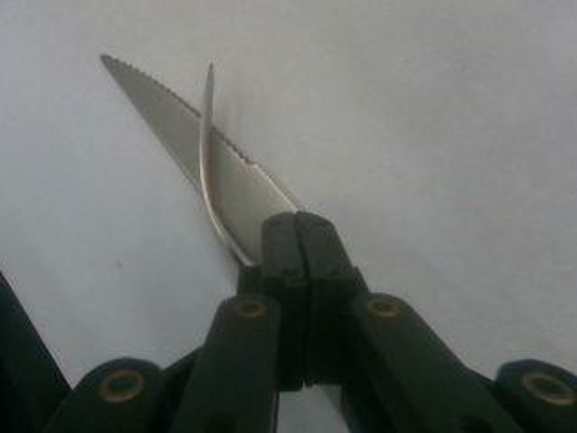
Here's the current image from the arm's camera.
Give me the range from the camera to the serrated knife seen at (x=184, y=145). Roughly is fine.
About 5 inches.

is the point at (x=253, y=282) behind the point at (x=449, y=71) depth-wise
No.

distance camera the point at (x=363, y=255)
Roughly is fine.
About 5 inches.

